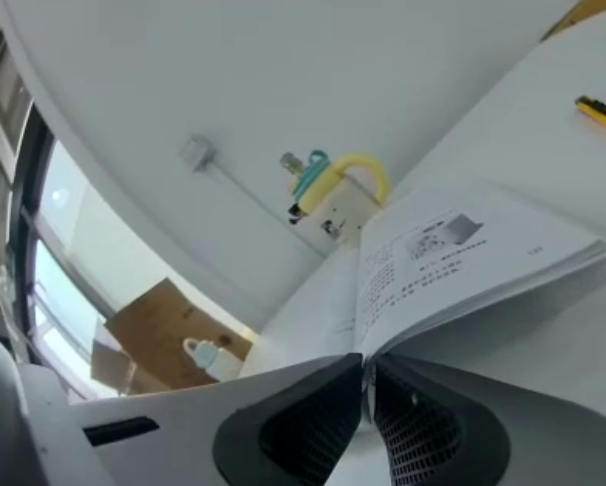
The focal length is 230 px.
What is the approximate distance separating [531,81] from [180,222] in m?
0.972

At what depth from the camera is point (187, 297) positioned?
903mm

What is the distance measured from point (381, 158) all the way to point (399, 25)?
42.0cm

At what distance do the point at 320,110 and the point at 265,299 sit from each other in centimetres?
61.4

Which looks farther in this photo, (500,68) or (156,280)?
(156,280)

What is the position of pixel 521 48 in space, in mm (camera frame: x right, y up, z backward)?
(677, 672, -415)

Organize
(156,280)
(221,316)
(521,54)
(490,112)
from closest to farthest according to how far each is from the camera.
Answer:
(490,112) → (521,54) → (221,316) → (156,280)

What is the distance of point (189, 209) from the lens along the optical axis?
29.46 inches

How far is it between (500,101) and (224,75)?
71.9 cm

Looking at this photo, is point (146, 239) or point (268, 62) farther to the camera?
point (146, 239)

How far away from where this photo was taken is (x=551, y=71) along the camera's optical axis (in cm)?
18.0

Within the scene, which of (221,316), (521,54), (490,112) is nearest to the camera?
(490,112)

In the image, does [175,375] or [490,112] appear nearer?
[490,112]

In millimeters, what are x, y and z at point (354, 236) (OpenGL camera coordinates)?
(90, 12, -402)

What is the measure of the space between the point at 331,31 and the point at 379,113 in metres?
0.287

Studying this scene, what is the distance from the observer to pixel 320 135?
0.624 m

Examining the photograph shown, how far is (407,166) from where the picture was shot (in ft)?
1.969

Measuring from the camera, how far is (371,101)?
1.875 feet

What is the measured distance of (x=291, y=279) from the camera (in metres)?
0.763

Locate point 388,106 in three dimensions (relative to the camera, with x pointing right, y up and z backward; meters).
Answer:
(0.223, 0.388, -0.566)

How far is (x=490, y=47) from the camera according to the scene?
0.446 metres

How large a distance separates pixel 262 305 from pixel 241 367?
221 mm

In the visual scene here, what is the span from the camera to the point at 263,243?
74.3 cm
